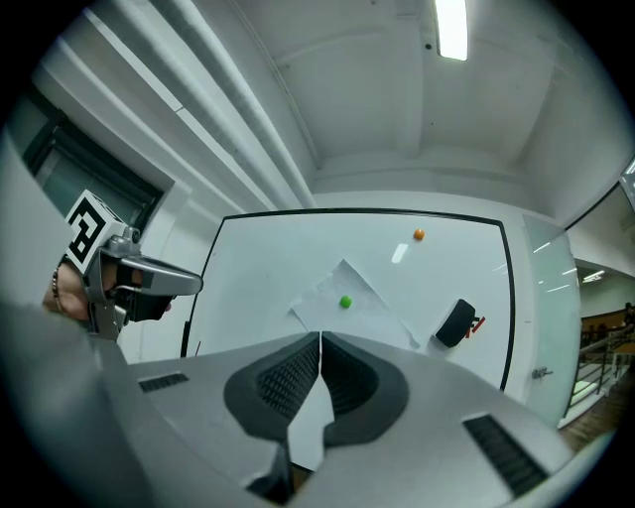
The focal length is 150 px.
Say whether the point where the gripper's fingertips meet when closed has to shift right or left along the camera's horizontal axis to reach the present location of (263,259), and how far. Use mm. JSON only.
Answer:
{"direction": "left", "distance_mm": 198}

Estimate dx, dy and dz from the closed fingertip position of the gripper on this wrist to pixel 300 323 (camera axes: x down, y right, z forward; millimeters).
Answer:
(145, -49, 297)

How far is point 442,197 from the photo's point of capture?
1153 mm

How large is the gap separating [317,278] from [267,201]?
900 mm

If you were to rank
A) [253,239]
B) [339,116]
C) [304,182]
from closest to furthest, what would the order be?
[253,239] → [304,182] → [339,116]

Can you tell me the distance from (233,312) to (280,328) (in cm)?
21.1

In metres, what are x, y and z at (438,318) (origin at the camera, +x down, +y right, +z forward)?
(0.161, 0.296, 0.300)

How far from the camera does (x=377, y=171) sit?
1627 mm

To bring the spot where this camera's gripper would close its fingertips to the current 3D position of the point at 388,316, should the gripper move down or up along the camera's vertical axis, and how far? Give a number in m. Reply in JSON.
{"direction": "down", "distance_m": 0.102}

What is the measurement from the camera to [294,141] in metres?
1.41

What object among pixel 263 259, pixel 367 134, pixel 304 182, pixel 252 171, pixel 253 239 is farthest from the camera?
pixel 367 134

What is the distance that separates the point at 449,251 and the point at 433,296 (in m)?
0.14

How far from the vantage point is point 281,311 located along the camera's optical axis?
43.5 cm

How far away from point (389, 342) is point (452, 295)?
8.18 inches

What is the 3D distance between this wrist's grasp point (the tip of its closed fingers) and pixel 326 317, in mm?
307

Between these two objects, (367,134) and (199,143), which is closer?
(199,143)

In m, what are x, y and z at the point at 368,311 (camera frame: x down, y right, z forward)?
(0.146, 0.126, 0.364)

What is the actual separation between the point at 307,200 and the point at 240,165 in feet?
1.50

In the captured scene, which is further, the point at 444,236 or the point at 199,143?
the point at 199,143

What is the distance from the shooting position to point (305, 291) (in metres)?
0.44

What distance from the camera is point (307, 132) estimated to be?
4.825 feet

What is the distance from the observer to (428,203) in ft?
3.87

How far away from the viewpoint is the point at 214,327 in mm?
490

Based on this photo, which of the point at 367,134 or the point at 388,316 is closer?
the point at 388,316

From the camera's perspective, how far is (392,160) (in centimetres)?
162.1

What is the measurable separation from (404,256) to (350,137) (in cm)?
194.9

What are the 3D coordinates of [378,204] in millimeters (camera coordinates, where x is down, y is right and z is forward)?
(-479, 563, 1340)
